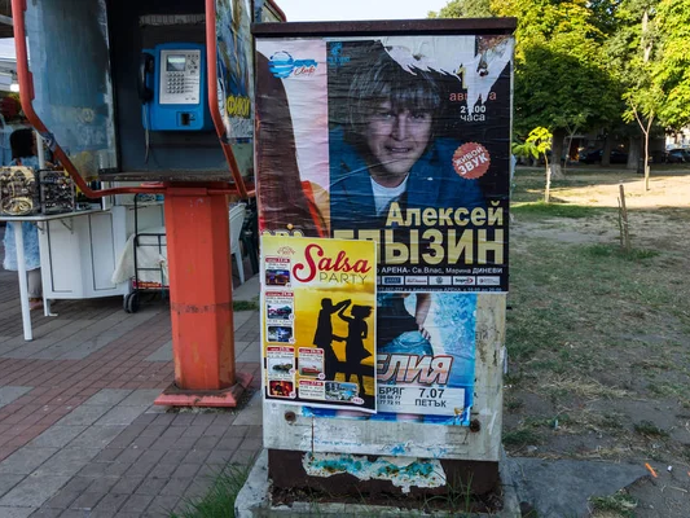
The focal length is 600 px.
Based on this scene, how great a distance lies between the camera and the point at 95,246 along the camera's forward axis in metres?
6.79

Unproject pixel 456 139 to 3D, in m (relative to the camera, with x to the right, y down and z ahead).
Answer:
(0.46, -0.50, 2.50)

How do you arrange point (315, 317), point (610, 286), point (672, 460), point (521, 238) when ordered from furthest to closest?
point (521, 238) → point (610, 286) → point (672, 460) → point (315, 317)

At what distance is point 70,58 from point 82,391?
2507 millimetres

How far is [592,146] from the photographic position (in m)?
50.7

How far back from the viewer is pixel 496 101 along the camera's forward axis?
8.10 ft

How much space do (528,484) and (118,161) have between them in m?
3.80

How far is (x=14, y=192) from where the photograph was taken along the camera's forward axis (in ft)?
19.2

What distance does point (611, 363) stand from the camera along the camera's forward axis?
5.32 metres

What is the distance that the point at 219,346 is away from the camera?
4302 millimetres

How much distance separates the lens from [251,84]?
4.45 meters

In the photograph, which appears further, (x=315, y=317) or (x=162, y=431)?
(x=162, y=431)

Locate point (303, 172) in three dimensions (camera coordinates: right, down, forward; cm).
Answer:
(-18, -37, 259)

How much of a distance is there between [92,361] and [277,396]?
10.9 ft

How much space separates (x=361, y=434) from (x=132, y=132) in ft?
11.0

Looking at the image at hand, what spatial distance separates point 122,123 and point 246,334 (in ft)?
8.05

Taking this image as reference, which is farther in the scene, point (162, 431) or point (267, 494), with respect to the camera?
point (162, 431)

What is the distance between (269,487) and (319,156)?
5.09ft

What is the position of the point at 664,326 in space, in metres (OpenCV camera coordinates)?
(3.34, 0.71, 6.34)

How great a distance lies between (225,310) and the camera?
4.31 metres

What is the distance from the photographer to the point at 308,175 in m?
2.58

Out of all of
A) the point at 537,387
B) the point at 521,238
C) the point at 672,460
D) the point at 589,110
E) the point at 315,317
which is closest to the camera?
the point at 315,317

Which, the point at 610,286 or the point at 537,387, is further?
the point at 610,286
